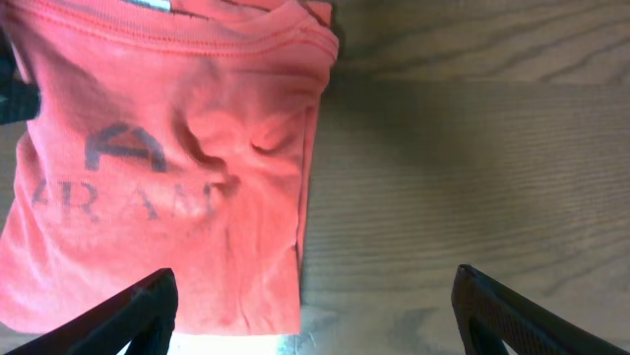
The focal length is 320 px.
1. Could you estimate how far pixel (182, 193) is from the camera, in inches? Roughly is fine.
roughly 9 inches
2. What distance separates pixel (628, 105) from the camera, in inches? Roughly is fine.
roughly 11 inches
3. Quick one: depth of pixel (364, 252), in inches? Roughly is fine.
roughly 10 inches
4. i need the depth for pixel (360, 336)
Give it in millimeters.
roughly 245 millimeters
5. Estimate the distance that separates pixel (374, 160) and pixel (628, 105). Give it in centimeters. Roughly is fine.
roughly 23 centimeters
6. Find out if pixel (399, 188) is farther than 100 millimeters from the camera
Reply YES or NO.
YES
